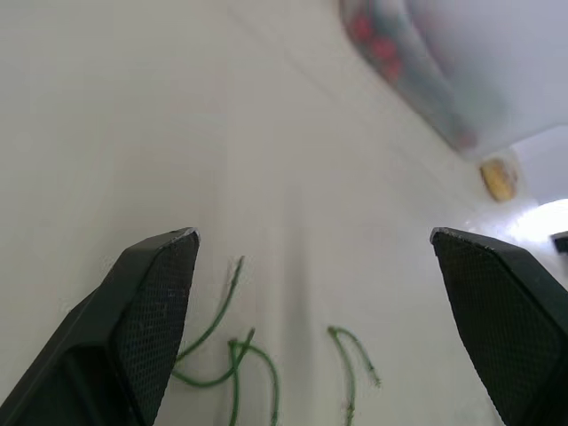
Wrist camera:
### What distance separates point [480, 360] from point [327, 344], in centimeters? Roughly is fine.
12 cm

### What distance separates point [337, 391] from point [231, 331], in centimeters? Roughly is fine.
7 cm

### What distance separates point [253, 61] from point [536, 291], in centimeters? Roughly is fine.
22 cm

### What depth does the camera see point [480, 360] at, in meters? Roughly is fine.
0.08 m

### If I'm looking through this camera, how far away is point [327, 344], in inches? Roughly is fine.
7 in

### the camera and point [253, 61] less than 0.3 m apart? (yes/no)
Yes

